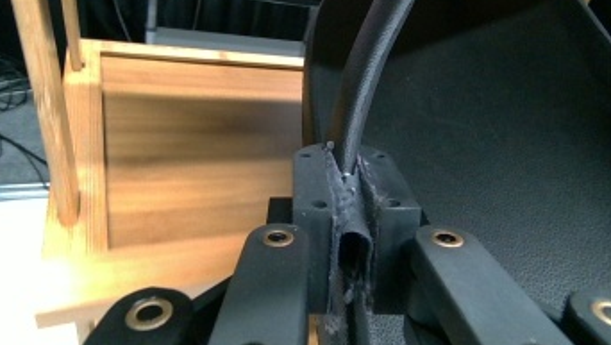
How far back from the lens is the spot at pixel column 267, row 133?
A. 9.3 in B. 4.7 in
A
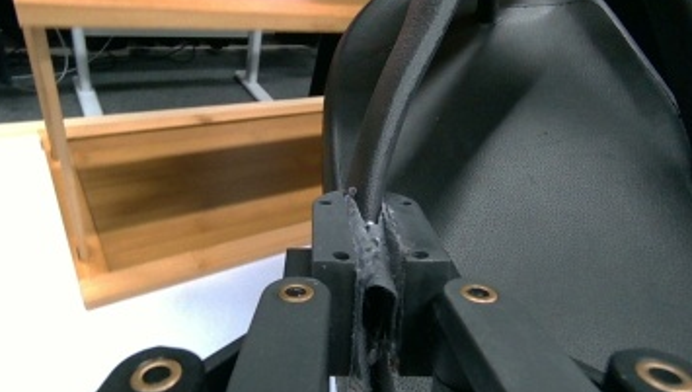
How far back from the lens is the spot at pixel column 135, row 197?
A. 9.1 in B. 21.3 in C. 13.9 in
C
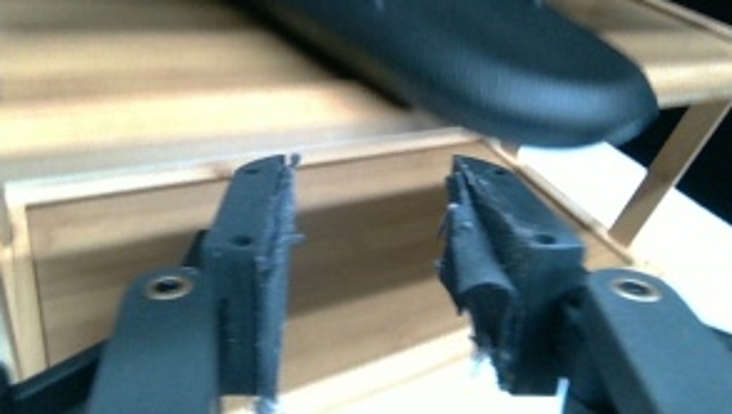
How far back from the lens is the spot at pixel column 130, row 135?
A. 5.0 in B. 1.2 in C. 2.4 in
A
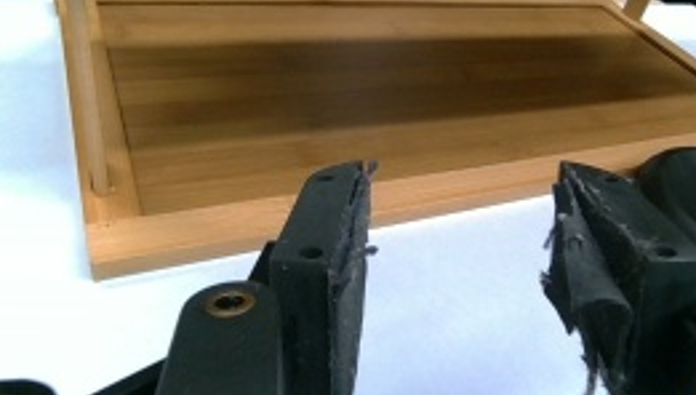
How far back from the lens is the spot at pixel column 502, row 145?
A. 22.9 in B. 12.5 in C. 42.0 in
B
